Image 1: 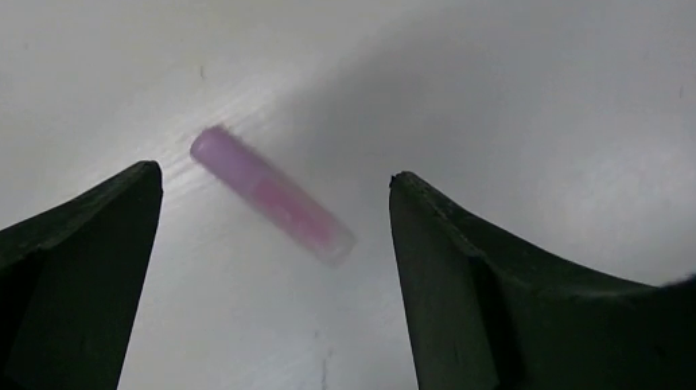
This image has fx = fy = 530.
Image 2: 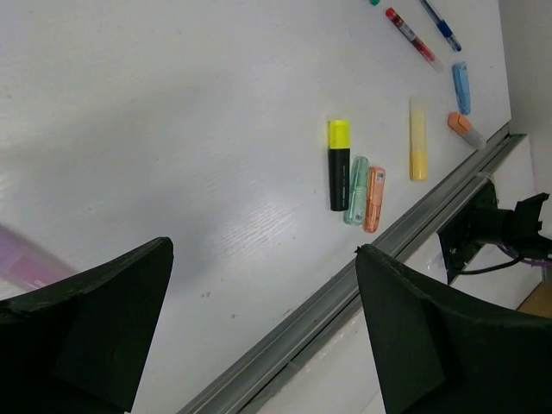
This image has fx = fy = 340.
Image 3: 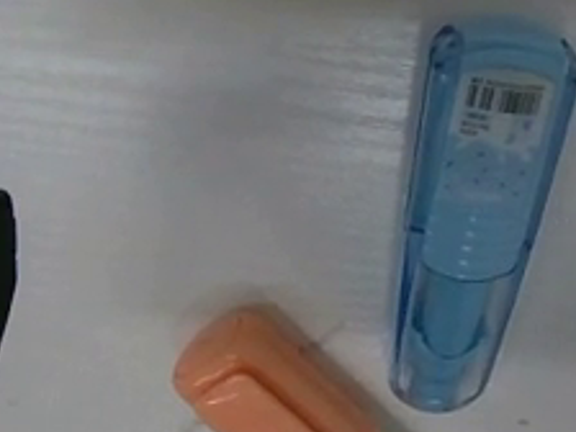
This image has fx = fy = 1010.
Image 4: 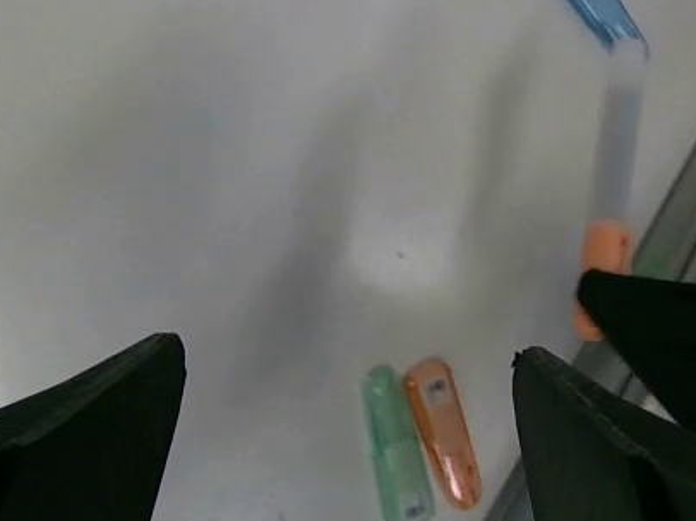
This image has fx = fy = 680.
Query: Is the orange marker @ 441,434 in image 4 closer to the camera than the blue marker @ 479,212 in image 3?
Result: no
